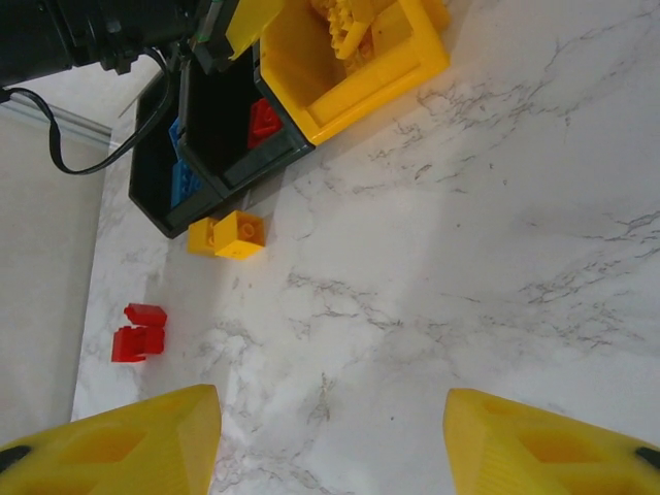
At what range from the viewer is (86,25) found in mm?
176

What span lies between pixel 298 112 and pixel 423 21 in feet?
0.358

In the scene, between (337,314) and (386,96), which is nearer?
(386,96)

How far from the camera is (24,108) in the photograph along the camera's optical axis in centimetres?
77.7

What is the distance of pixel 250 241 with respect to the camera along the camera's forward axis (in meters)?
0.381

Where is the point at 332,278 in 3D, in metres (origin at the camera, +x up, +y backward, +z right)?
(-0.022, -0.321, 0.002)

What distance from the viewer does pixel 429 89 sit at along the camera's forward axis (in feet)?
0.959

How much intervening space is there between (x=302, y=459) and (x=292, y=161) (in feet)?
0.779

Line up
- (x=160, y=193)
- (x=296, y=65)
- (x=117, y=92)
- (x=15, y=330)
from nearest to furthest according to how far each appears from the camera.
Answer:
(x=296, y=65)
(x=160, y=193)
(x=15, y=330)
(x=117, y=92)

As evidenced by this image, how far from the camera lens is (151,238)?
0.584 m

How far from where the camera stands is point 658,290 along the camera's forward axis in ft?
0.595

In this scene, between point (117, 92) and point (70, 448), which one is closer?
point (70, 448)

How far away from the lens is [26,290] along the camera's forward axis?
71.9 cm

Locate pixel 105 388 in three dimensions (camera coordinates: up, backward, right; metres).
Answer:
(-0.203, -0.593, -0.330)

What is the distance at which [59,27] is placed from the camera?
171mm

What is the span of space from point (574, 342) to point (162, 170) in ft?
1.484

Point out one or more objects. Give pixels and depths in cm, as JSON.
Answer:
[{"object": "red lego", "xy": [263, 121], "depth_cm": 36.3}]

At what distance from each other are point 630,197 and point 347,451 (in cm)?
22.8
